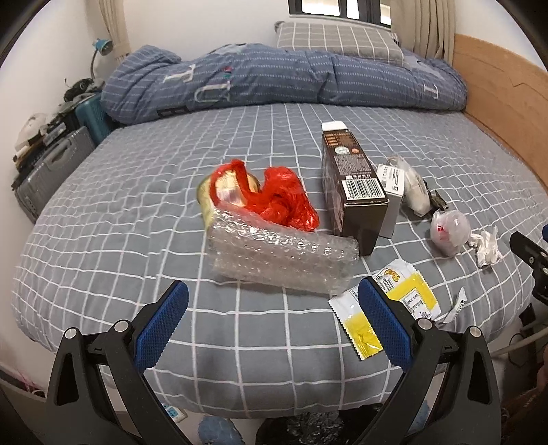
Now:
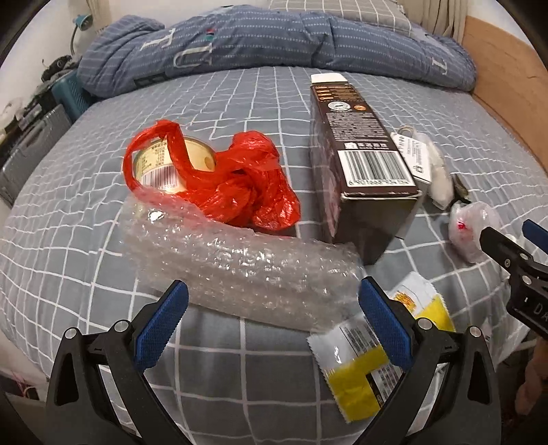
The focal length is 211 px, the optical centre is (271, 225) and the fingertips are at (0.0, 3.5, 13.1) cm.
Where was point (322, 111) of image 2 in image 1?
[331, 155]
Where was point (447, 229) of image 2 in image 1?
[429, 231]
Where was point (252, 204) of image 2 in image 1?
[286, 217]
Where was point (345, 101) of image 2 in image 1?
[346, 146]
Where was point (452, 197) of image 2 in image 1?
[430, 207]
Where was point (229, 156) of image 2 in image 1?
[271, 185]
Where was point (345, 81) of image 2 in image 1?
[346, 128]
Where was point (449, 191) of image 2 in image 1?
[426, 203]
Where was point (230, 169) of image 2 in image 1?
[272, 193]
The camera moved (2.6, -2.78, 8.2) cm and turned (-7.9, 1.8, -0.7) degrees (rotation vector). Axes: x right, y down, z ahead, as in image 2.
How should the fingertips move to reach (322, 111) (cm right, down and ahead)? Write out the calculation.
Same point in image 1: (331, 155)
Lens distortion: too large to triangulate
Depth ~ 13.8 cm
Right of the camera ~ 3.8 cm
Down from the camera ~ -8.5 cm
Offset = (right, down, depth) - fingertips = (3.8, -8.5, 13.8) - (0.0, 3.5, 13.1) = (3.8, -12.0, 0.7) cm
Is that point where the fingertips would close? no
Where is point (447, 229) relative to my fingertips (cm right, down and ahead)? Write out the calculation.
Same point in image 1: (429, 231)
Lens distortion: too large to triangulate
Depth ~ 17.2 cm
Right of the camera ~ 19.3 cm
Down from the camera ~ 0.5 cm
Offset = (right, down, depth) - fingertips = (19.3, 0.5, 17.2) - (0.0, 3.5, 13.1) = (19.3, -3.0, 4.1) cm
Is that point where the fingertips would close? no
